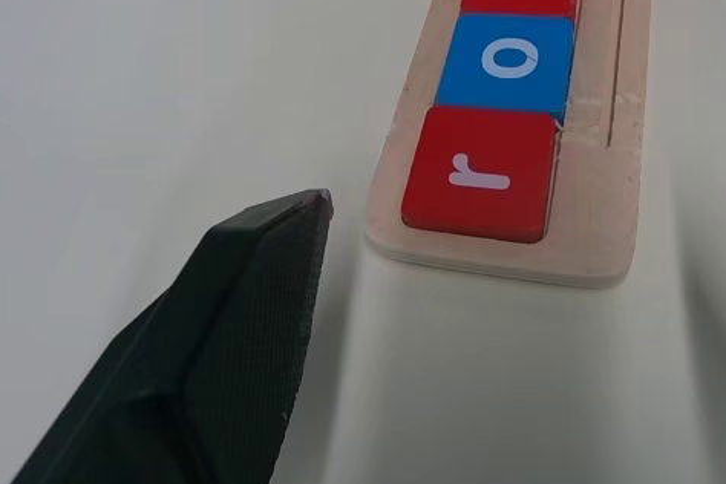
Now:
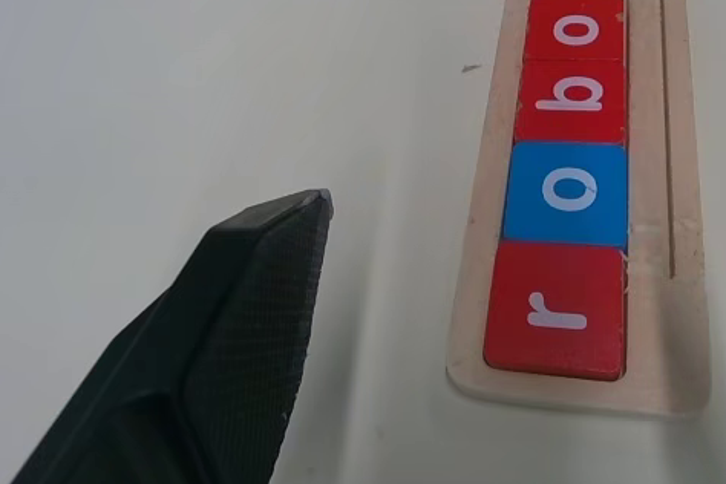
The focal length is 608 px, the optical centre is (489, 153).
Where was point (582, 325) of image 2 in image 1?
[505, 185]
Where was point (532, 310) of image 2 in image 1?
[454, 170]
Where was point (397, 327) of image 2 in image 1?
hidden
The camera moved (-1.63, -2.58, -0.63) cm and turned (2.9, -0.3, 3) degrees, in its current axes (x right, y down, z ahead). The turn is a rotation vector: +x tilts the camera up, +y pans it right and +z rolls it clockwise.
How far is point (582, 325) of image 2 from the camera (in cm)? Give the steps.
Match in image 1: (505, 185)
Lens distortion: small
Corrected for the turn = (505, 185) rotated by (-2.9, 0.3, -3) degrees = (511, 215)
Shift in y = 215 - 325 = -110 px
Pixels from centre = 215 - 153 = 62 px
Depth = (focal length · move down - pixels from centre · move ahead) / shift = (608 · (-2.58) - 62 · (-0.63)) / (-110) = (-1568.64 - (-39.06)) / (-110) = -1529.58 / (-110) = 13.9 cm
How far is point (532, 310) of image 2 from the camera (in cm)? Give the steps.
Match in image 1: (454, 170)
Lens distortion: small
Corrected for the turn = (454, 170) rotated by (-2.9, 0.3, -3) degrees = (459, 203)
Shift in y = 203 - 310 = -107 px
Pixels from centre = 203 - 153 = 50 px
Depth = (focal length · move down - pixels from centre · move ahead) / shift = (608 · (-2.58) - 50 · (-0.63)) / (-107) = (-1568.64 - (-31.5)) / (-107) = -1537.14 / (-107) = 14.4 cm
